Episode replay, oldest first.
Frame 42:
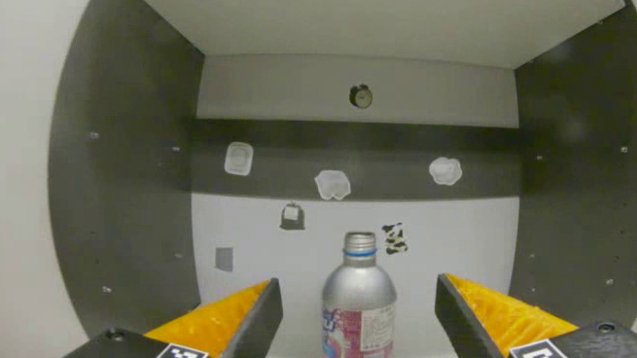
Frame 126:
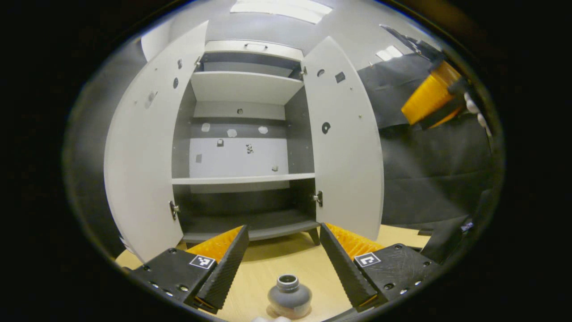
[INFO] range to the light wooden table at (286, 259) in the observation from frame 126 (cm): 39.5
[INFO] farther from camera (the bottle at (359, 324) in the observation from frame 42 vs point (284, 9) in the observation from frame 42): point (284, 9) in the observation from frame 42
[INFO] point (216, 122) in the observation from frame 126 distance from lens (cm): 60.6
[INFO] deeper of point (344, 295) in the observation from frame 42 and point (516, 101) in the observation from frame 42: point (516, 101) in the observation from frame 42
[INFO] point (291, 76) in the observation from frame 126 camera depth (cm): 62.8
